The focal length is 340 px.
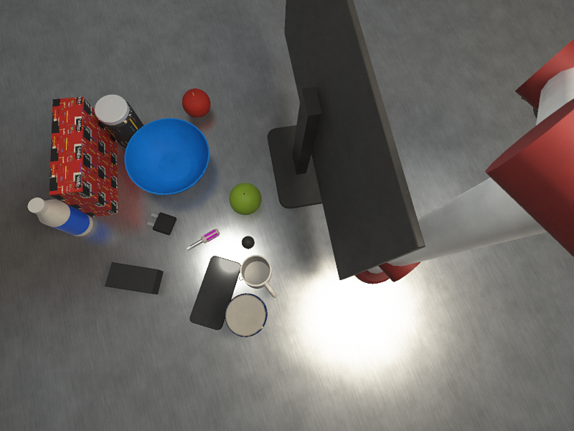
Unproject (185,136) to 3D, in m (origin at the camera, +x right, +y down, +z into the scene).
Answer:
(-0.252, -0.197, 0.846)

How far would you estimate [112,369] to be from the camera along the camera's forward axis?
72.5 cm

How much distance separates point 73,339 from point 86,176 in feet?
1.167

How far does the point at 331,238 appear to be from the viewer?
690 millimetres

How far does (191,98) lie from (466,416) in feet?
3.130

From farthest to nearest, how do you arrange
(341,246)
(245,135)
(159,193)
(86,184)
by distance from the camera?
(245,135)
(159,193)
(86,184)
(341,246)

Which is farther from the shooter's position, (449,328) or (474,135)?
(474,135)

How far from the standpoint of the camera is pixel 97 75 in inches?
35.88

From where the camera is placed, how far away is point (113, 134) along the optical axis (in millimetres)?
791

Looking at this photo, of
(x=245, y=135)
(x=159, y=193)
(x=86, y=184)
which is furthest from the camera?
(x=245, y=135)

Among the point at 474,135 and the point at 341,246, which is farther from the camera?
the point at 474,135

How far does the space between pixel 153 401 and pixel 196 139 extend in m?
0.592

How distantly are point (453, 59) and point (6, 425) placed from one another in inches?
54.93

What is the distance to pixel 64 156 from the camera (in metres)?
0.672

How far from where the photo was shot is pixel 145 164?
0.832 m

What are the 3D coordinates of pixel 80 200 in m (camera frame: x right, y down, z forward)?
(-0.423, -0.032, 0.697)

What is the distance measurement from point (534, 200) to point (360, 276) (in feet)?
1.835

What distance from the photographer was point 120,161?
33.46 inches

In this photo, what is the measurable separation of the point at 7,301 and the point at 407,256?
843 mm

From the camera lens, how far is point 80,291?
0.764 meters

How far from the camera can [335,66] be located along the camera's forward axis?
1.571ft

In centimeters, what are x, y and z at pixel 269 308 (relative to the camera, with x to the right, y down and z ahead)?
(-4.0, 21.1, 77.3)
